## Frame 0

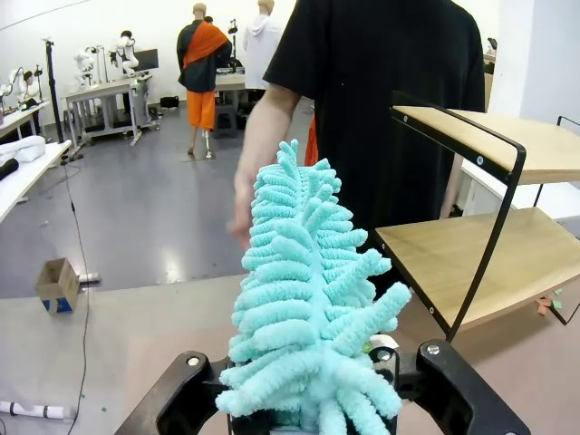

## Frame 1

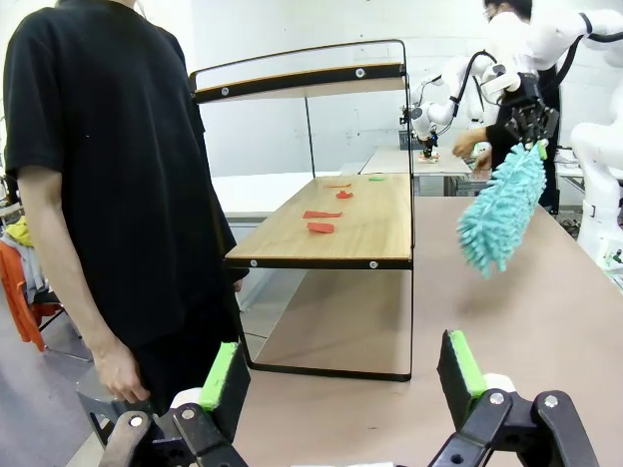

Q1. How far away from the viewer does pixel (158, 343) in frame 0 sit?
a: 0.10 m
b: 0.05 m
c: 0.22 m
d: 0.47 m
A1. d: 0.47 m

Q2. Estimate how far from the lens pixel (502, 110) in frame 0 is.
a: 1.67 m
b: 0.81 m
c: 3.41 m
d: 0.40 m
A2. a: 1.67 m

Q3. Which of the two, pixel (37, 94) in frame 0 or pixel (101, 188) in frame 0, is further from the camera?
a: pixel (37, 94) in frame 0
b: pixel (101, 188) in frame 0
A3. a: pixel (37, 94) in frame 0

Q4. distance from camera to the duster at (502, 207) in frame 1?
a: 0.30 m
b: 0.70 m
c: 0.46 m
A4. c: 0.46 m

